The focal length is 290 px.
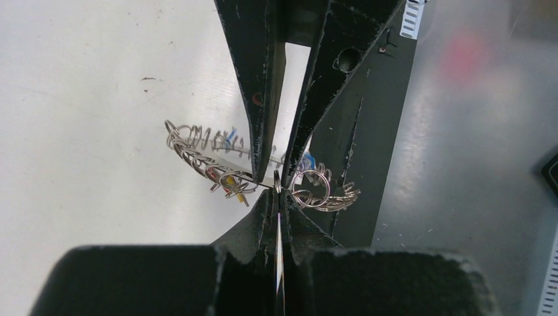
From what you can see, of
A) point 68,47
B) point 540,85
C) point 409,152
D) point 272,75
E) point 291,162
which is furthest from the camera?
point 540,85

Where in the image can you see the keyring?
(197, 155)

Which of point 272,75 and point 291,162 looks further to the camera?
point 291,162

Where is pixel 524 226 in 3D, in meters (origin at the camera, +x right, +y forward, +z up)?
(0.407, 0.475, -0.111)

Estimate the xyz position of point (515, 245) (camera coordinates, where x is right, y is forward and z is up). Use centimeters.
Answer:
(39.2, 47.5, -14.1)

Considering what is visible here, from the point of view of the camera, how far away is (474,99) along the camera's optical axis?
0.449 m

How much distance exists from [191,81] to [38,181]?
0.751ft

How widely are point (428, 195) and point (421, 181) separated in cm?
2.6

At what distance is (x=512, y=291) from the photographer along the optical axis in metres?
0.478

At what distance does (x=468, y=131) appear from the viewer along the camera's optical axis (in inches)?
17.74

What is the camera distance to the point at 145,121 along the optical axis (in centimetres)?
37.3

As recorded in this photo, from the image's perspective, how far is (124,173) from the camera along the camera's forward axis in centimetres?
37.2

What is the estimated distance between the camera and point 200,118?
0.383 meters

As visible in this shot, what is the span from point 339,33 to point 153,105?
0.342m

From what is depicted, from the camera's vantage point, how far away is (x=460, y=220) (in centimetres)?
45.5

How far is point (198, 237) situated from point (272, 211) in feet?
1.034

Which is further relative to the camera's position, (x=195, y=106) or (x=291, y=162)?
(x=195, y=106)

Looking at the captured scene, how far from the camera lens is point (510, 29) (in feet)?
1.485
